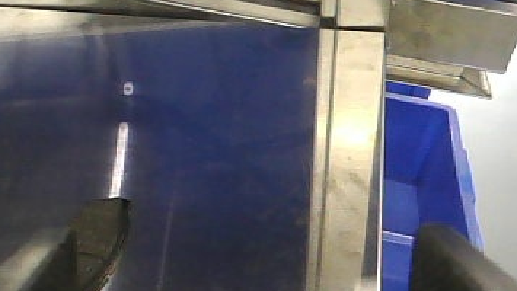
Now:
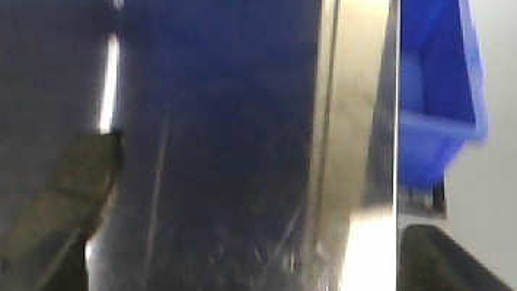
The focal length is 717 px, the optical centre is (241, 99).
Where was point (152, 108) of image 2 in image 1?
[156, 182]
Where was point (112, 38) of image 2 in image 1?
[122, 124]
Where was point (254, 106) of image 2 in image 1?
[250, 182]
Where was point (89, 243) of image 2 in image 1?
out of view
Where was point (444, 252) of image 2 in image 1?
on the gripper
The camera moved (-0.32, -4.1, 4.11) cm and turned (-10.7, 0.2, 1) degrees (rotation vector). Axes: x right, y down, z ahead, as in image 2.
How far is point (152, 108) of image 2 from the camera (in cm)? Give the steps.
Match in image 1: (156, 182)
Lens distortion: small
Corrected for the turn = (156, 182) rotated by (10.7, -0.2, -1) degrees = (154, 49)
Parallax in y = 49 - 108 = -59 px
Pixels from centre = 49 - 99 = -50 px
Depth = (focal length * move down - pixels from centre * move ahead) / parallax = (717 * (-4.1) - (-50) * 4.11) / (-59) = (-2939.7 - (-205.5)) / (-59) = -2734.2 / (-59) = 46.3 cm
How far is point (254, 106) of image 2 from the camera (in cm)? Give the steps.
Match in image 1: (250, 182)
Lens distortion: small
Corrected for the turn = (250, 182) rotated by (10.7, -0.2, -1) degrees = (248, 48)
Parallax in y = 48 - 106 = -58 px
Pixels from centre = 48 - 99 = -51 px
Depth = (focal length * move down - pixels from centre * move ahead) / parallax = (717 * (-4.1) - (-51) * 4.11) / (-58) = (-2939.7 - (-209.61)) / (-58) = -2730.09 / (-58) = 47.1 cm
